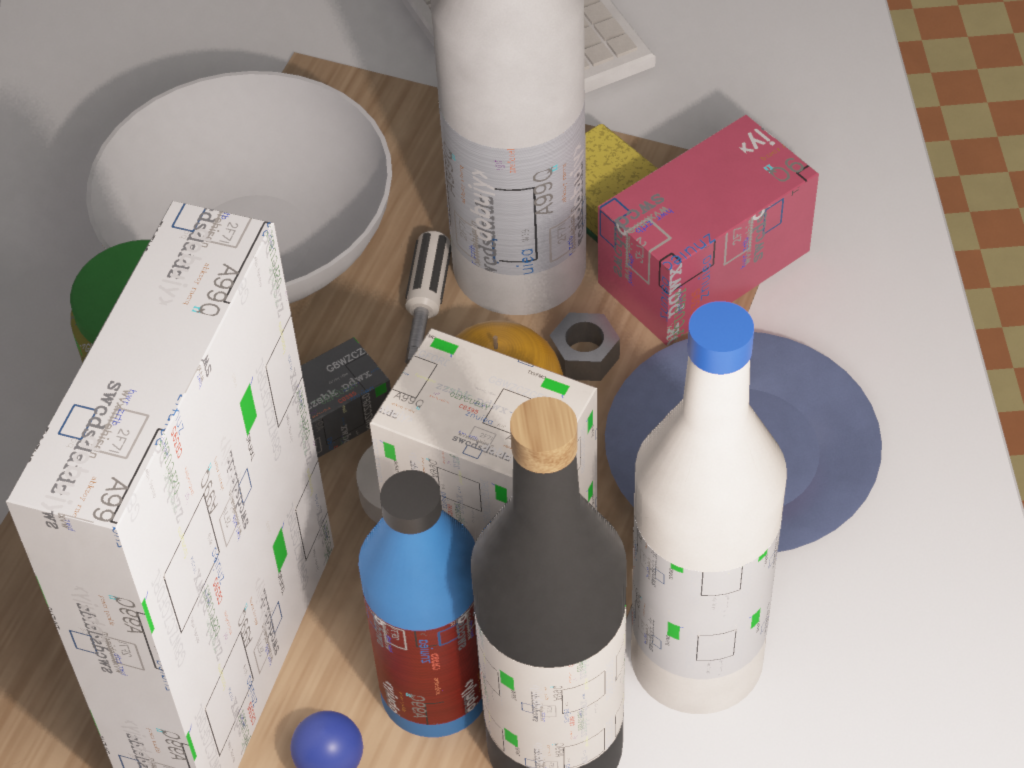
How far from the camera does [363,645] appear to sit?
47.51 inches

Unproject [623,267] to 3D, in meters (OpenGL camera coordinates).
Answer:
(0.071, 0.074, -1.322)

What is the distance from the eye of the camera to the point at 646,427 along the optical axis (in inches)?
50.48

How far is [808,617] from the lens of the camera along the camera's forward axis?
121.1 cm

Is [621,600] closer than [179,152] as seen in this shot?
Yes

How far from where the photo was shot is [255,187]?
4.662 ft

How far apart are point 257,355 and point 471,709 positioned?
0.832ft

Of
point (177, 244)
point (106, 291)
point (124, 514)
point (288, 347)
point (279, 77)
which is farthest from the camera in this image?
point (279, 77)

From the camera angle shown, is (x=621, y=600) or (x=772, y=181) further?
(x=772, y=181)

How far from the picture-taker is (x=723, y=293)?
1.34 meters

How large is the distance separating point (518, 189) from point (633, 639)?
28.2 cm

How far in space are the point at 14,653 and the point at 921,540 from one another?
53.7 centimetres

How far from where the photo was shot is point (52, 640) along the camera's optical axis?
1.22m

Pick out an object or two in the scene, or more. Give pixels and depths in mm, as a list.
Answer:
- bowl (250, 168): 1425 mm
- nut (585, 332): 1329 mm

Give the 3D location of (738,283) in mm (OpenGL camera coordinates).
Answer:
(146, 65, -1341)

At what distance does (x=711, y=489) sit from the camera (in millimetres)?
1015

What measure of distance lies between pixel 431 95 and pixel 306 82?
112 mm

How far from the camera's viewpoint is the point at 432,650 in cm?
109.3
